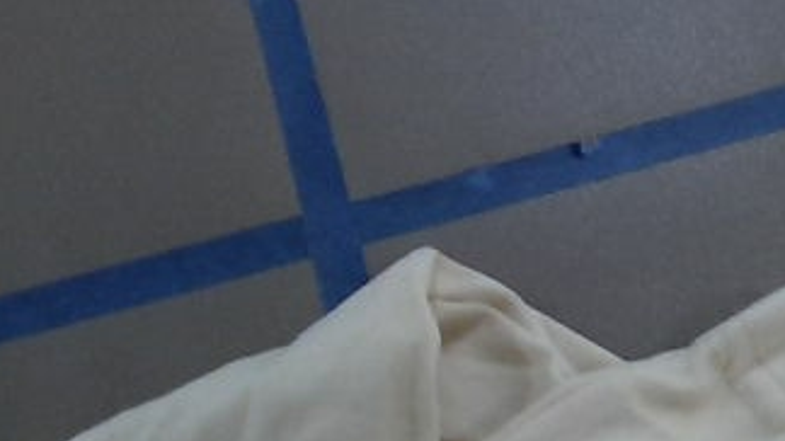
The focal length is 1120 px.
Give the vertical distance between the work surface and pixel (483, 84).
0.0 cm

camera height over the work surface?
20.3 cm

